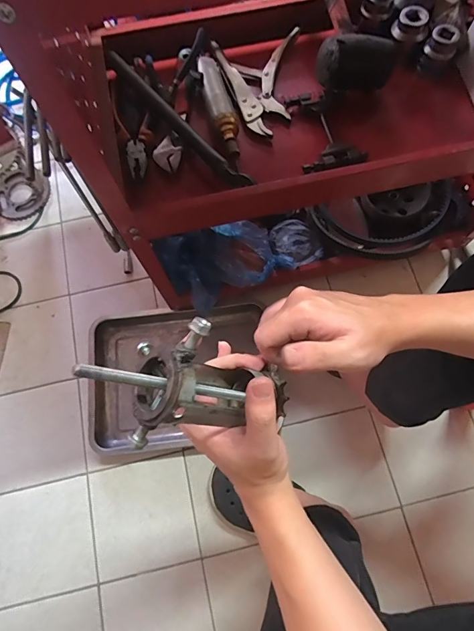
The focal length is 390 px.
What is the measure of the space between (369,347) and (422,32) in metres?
0.55

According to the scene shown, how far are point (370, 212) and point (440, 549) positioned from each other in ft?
2.16

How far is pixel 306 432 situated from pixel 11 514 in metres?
0.60

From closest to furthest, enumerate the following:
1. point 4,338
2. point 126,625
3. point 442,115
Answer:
point 442,115 < point 126,625 < point 4,338

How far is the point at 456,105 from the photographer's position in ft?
1.91

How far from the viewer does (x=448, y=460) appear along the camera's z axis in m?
0.76

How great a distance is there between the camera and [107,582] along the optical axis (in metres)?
0.72

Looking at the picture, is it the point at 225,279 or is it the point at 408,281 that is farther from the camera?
the point at 408,281

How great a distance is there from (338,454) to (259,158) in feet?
1.92

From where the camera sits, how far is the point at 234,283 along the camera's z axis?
74.5 cm

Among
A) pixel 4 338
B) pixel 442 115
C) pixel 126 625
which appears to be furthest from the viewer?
pixel 4 338

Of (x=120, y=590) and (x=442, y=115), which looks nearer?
(x=442, y=115)

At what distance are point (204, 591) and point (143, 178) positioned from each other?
28.76 inches

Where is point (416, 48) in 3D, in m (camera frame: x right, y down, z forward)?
(0.269, -0.401, 0.578)

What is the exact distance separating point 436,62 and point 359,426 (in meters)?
0.65

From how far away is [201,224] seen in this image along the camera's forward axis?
0.53 meters

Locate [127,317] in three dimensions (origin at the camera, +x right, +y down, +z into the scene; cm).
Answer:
(-23.4, 0.5, 82.3)

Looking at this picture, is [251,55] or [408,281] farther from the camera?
[408,281]

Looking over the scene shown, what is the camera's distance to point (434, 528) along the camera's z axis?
72.9 cm

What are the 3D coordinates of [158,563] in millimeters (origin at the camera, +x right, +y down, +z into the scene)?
(-148, 465, 723)

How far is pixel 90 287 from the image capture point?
35.02 inches

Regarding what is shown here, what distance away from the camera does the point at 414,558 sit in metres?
0.72

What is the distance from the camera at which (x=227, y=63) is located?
1.967ft
